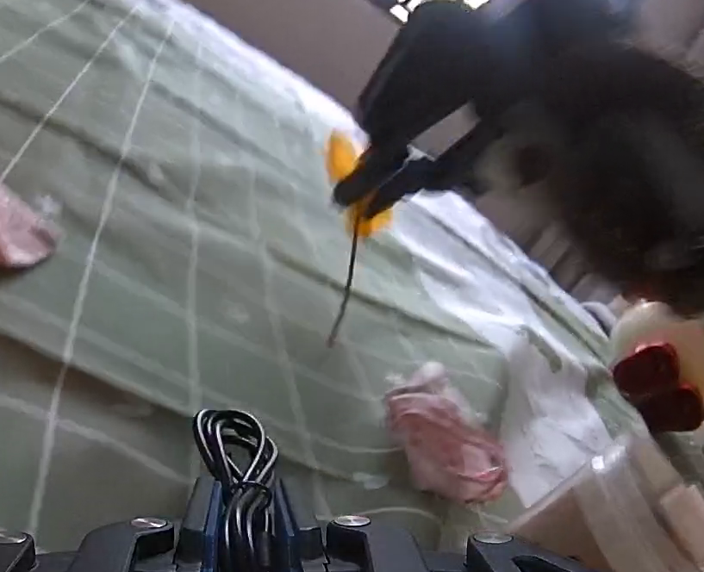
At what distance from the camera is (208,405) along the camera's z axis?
0.228 m

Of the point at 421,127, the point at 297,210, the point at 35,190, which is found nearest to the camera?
the point at 35,190

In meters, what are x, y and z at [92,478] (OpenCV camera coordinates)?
(-0.071, 0.053, 0.163)

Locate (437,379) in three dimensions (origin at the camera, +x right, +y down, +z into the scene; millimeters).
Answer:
(39, 42, 292)

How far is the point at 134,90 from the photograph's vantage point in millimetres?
463

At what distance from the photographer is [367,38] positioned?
6.568 feet

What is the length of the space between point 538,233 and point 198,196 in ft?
6.819

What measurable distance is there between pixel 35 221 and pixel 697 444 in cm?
123.4

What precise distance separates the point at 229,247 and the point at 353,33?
1.822 m

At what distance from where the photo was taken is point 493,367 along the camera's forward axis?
0.438 metres

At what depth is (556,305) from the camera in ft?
3.668

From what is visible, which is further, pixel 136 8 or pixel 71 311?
pixel 136 8

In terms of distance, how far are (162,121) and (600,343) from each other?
3.176ft

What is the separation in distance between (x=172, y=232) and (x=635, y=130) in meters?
0.223

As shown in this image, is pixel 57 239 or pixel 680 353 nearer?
pixel 57 239

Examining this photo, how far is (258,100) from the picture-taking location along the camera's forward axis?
74.0 centimetres

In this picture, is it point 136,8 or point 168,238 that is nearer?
point 168,238

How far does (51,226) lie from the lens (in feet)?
0.805

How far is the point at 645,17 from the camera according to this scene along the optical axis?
2.051 meters

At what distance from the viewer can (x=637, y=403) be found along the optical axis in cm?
96.1

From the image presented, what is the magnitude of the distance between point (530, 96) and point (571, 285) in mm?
2103

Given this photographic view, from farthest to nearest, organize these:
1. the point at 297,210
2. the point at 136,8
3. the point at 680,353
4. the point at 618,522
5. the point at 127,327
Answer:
the point at 680,353 > the point at 136,8 > the point at 297,210 > the point at 127,327 > the point at 618,522

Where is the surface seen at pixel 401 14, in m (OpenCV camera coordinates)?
(0.188, -0.905, 2.027)
